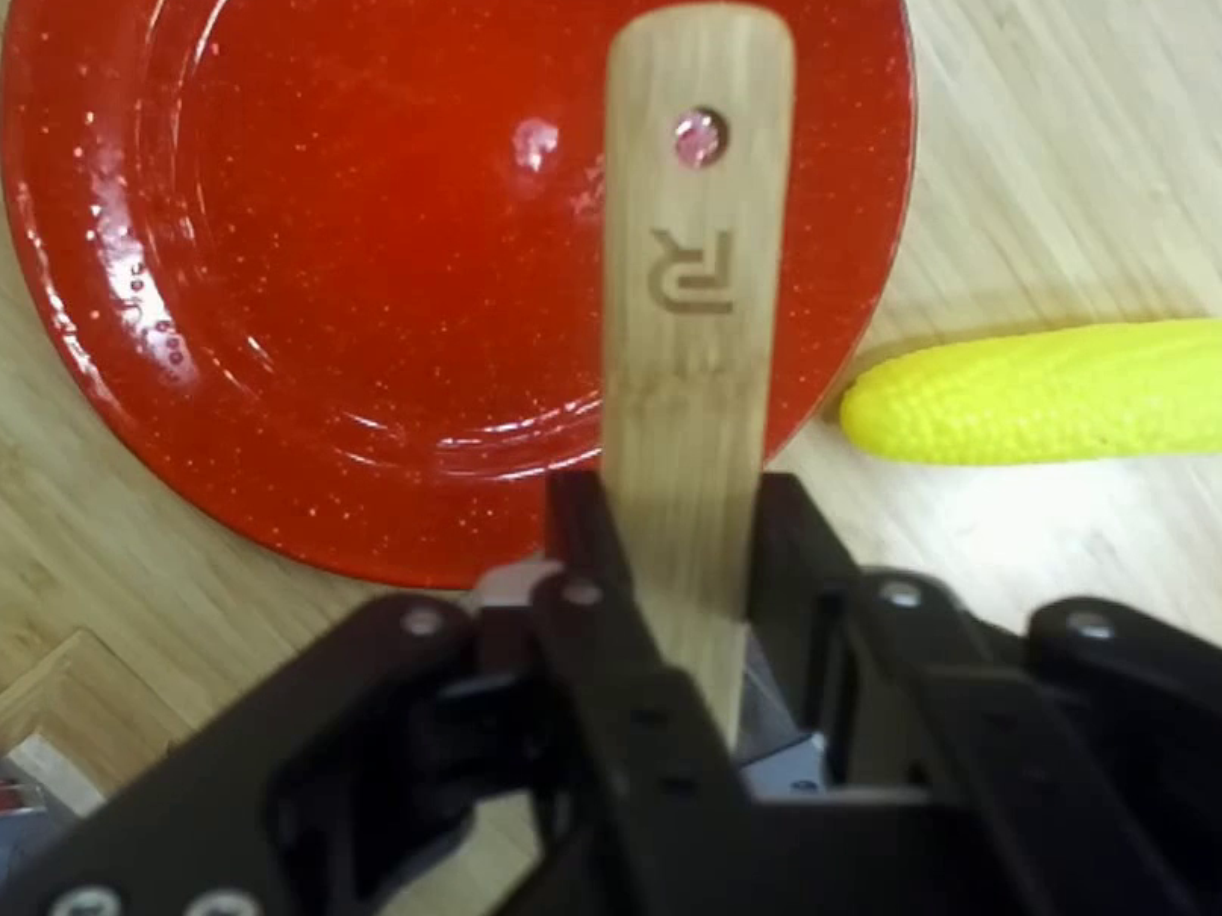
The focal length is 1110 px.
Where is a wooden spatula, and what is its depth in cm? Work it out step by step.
Pixel: (703, 56)
Edges: (602, 365), (769, 372)
Apparent size = √((769 − 602)² + (372 − 365)²) = 167 px
Real size ≈ 2.3 cm
Distance from the camera = focal length × real size ÷ apparent size = 1110 × 2.3 ÷ 167 = 15.3 cm
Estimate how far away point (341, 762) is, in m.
0.099
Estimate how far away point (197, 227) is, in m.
0.328
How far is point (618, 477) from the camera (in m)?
0.159
